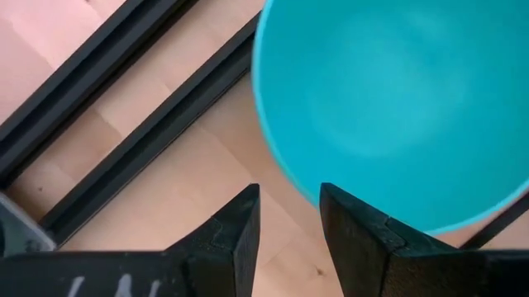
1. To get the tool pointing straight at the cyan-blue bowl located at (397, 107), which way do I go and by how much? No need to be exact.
Just 3 in right and 1 in up.
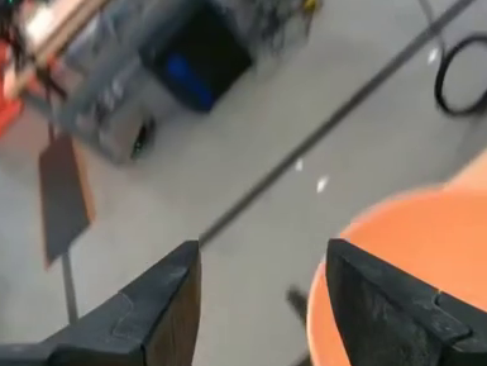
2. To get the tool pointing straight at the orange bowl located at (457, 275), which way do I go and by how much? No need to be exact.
Just 5 in right and 3 in down.
